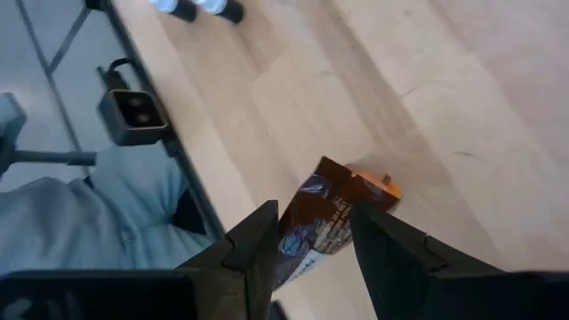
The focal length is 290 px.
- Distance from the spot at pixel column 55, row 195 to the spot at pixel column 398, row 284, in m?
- My estimate is 0.741 m.
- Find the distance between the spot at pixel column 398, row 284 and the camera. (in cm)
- 7.0 cm from the camera.
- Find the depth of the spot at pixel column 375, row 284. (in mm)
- It's 83 mm away.
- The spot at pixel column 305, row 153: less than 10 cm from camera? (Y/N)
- N
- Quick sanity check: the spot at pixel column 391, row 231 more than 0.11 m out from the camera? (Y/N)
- N
